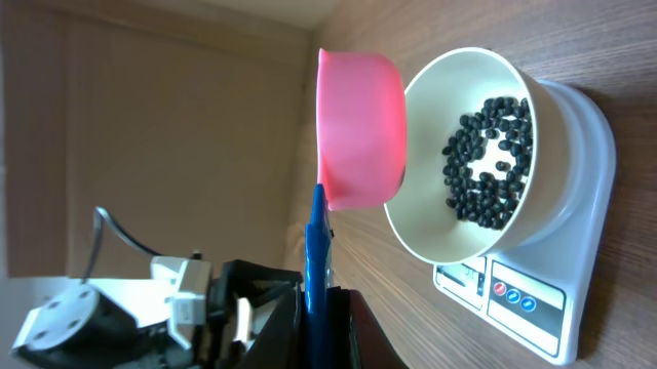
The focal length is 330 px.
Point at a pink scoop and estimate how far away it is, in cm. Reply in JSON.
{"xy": [361, 103], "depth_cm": 12.9}
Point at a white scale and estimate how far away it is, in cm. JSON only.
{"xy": [520, 287], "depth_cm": 27.5}
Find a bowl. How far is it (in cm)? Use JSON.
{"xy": [470, 76], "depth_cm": 27.5}
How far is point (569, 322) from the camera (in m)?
0.238
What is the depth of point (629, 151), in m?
0.229
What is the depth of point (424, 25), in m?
0.460
